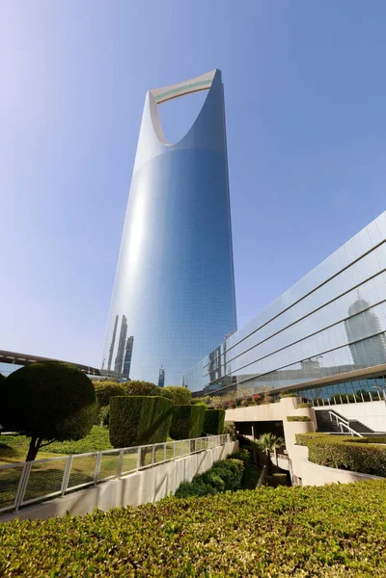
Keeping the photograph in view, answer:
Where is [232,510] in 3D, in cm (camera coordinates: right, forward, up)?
(61, 423, -345)

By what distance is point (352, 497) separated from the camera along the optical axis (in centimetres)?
514

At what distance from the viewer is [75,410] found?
837 cm

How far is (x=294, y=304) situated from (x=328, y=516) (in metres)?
32.7

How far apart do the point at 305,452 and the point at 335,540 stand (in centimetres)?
1444

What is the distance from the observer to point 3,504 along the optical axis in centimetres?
450

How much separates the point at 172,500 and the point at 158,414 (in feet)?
28.2

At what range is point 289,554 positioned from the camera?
2871 millimetres

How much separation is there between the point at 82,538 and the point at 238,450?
2952 cm

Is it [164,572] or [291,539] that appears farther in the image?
[291,539]

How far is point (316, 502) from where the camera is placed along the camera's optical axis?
4.67m

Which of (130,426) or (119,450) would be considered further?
(130,426)

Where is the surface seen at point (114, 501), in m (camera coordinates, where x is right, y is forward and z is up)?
(-2.07, 7.16, -5.61)

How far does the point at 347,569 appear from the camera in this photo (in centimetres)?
270

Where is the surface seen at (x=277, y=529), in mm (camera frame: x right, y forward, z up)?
(1097, 3525, -3129)

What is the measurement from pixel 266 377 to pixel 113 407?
32.5 meters

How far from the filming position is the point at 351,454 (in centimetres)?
1001

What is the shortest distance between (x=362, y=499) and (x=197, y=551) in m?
3.83

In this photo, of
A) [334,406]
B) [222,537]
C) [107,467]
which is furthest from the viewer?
[334,406]

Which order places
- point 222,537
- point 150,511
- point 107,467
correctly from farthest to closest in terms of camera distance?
point 107,467 > point 150,511 > point 222,537

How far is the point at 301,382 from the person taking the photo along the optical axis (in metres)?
31.5

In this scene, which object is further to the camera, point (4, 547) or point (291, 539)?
point (291, 539)

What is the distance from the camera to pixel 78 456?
240 inches
